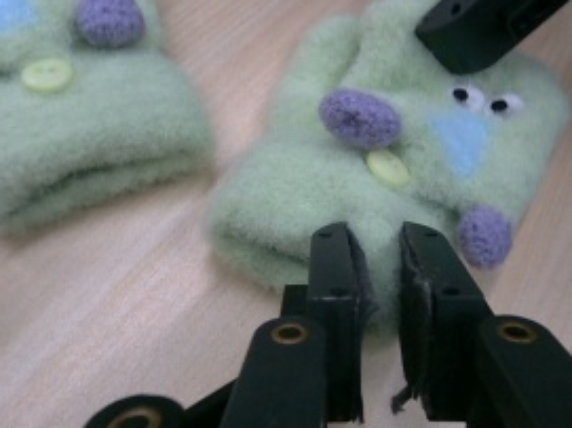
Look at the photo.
Q: Say the depth of the point at (368, 401).
A: 10.7 centimeters
Q: How far from the camera would you say the point at (509, 163) is?
A: 10.2 centimeters
Q: Which sits closer to the camera, the point at (456, 321) or the point at (393, 171), in this frame?
A: the point at (456, 321)
Q: Tell me the distance from the viewpoint to the point at (307, 85).
A: 13.1 centimeters
Q: Give the 3D distance separating the point at (456, 321) and the point at (368, 401).
A: 5.0 centimeters
Q: If I'm looking through this camera, how far away is the point at (159, 209)?
A: 12.4 centimeters
